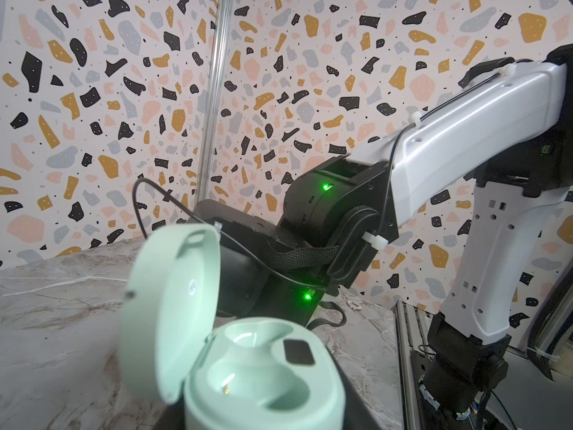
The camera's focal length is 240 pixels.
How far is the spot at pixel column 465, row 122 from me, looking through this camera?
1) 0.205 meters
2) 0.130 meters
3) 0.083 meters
1) 0.205 meters
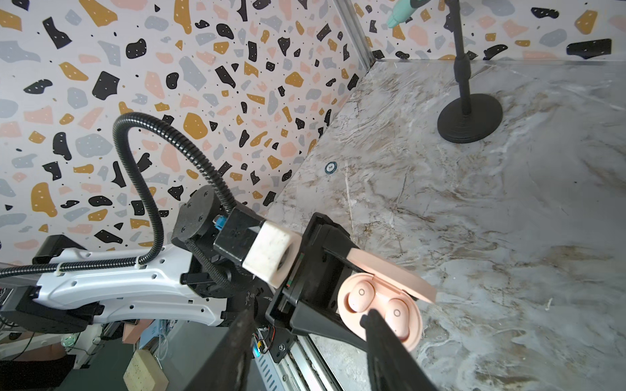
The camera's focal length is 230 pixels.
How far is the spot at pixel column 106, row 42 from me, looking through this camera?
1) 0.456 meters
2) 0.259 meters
1) 0.456 meters
